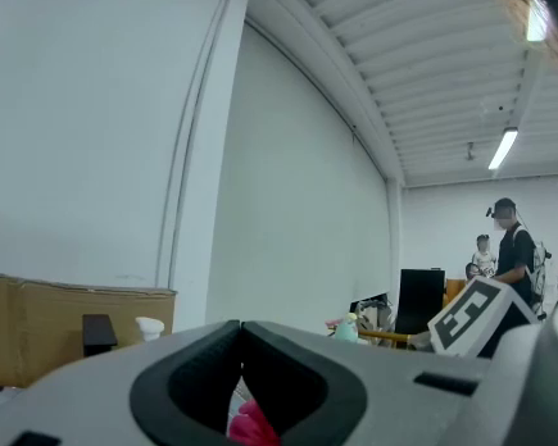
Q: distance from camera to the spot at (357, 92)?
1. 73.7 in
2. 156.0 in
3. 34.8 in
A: 1. 73.7 in
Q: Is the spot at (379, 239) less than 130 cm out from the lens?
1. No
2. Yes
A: 1. No
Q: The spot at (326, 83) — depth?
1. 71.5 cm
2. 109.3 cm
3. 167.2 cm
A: 3. 167.2 cm
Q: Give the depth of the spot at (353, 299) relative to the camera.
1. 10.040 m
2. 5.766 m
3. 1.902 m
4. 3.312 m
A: 3. 1.902 m
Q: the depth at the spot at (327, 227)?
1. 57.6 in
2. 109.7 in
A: 1. 57.6 in
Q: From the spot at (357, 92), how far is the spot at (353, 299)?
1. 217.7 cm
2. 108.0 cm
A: 1. 217.7 cm
